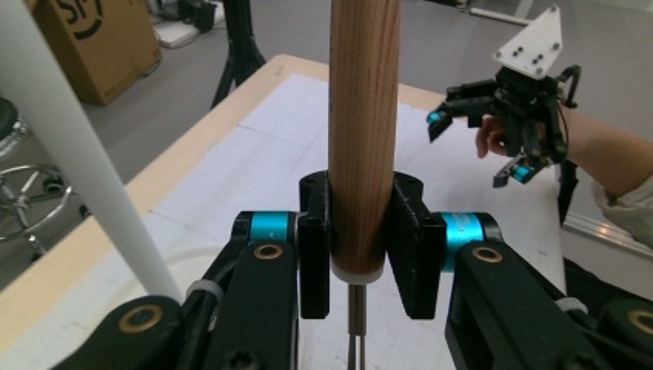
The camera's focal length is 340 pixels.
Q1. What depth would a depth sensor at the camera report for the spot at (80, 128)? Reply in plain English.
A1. It's roughly 5.4 in from the lens.

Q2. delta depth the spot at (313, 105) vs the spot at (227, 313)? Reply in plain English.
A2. It's 22.0 in farther away.

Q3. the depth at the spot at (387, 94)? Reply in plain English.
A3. Approximately 3.3 in.

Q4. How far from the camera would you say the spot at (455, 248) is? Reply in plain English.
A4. I'd estimate 3.0 in.

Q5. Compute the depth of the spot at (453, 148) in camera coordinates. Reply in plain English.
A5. Depth: 21.9 in.

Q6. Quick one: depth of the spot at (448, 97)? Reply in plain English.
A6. Approximately 16.3 in.

